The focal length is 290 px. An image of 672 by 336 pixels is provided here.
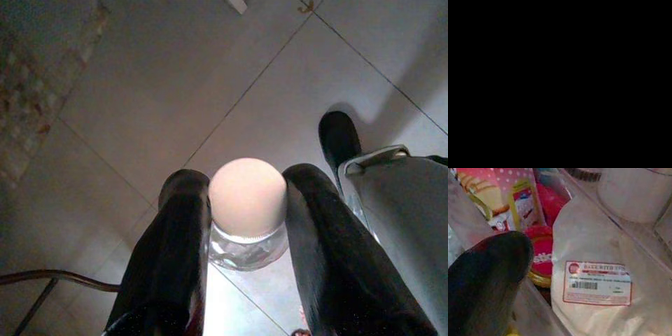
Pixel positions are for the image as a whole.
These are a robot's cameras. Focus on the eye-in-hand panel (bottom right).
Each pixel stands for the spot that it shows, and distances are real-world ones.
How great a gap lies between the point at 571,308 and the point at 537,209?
163 millimetres

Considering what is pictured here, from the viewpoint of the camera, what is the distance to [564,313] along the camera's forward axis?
0.246 m

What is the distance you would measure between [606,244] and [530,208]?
0.153 metres

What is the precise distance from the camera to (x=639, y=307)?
0.229 metres

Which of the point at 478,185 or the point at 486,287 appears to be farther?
the point at 478,185

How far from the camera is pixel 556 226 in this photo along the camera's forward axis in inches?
10.03

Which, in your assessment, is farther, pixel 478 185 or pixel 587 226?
pixel 478 185

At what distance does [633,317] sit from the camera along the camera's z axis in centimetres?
23.0

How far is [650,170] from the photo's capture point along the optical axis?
14.4 centimetres

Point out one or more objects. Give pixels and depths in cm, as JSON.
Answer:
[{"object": "white labelled bag", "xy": [610, 296], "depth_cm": 23.3}]

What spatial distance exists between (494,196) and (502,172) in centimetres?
3.0

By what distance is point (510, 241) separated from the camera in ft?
0.287

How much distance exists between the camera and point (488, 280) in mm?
71

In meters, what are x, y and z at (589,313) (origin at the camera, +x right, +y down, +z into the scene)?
(0.025, 0.050, 0.239)

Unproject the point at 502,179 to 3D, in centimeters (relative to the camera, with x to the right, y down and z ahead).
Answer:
(-6.4, -8.2, 32.5)

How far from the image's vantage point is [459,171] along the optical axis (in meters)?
0.357

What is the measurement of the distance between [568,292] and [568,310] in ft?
0.049

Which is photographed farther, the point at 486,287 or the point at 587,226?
the point at 587,226
